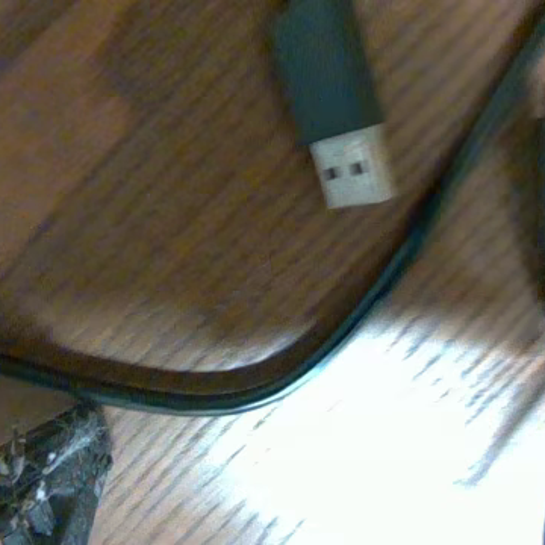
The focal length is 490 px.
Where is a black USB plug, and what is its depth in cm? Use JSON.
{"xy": [318, 44], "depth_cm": 8.1}
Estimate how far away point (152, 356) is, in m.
0.097
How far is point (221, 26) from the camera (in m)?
0.084
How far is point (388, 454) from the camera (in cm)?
11.2
